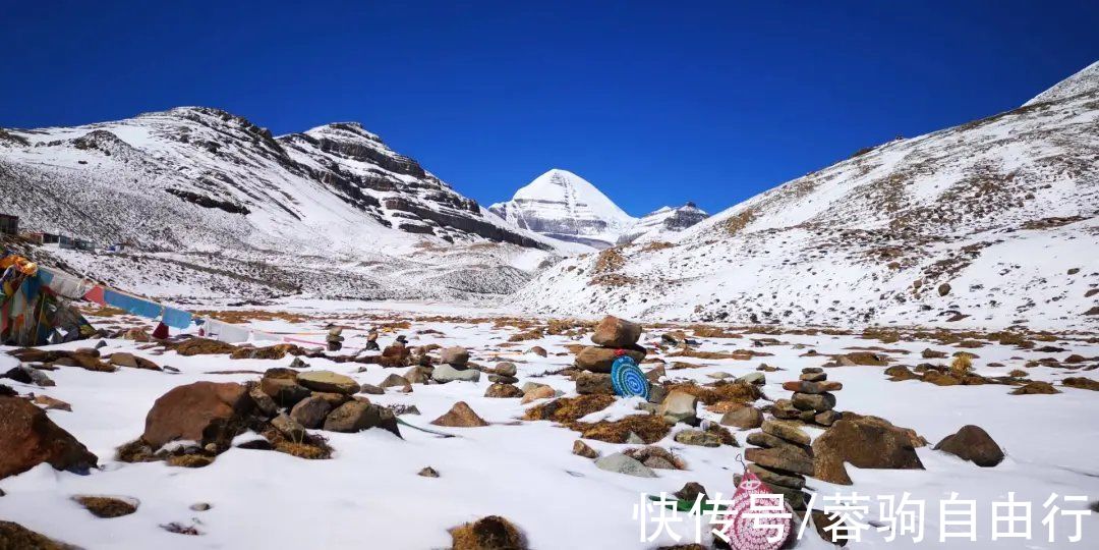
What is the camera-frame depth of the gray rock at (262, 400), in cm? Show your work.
Opposite edges: (249, 386), (276, 416)
Actual size across the view ≈ 38.8 cm
Size in the image = √((276 − 249)² + (416 − 386)²) = 40 px
Focal length ≈ 530 px
Depth = focal length × actual size / size in the image = 530 × 38.8 / 40 = 514.1 cm
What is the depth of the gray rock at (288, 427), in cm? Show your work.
Opposite edges: (273, 418), (303, 440)
Actual size across the view ≈ 34.6 cm
Size in the image = √((303 − 273)² + (440 − 418)²) = 37 px
Depth = focal length × actual size / size in the image = 530 × 34.6 / 37 = 495.6 cm
